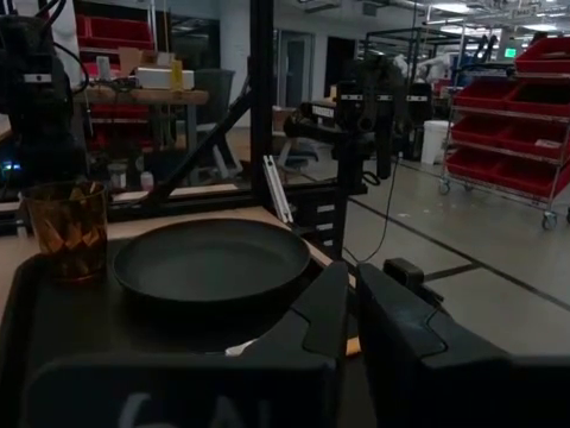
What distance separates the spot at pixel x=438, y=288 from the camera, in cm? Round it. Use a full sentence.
From where the picture was taken, the spot at pixel x=438, y=288 is about 206 cm away.
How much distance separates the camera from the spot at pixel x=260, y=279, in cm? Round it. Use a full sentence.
The camera sees the spot at pixel x=260, y=279 at a depth of 50 cm.
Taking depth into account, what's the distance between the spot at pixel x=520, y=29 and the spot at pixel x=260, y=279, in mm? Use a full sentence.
The spot at pixel x=520, y=29 and the spot at pixel x=260, y=279 are 5288 mm apart.
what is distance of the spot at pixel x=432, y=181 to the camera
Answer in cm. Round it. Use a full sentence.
The range from the camera to the spot at pixel x=432, y=181 is 427 cm.
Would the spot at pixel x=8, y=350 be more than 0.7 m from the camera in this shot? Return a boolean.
false
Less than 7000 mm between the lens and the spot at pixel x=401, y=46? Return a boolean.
true
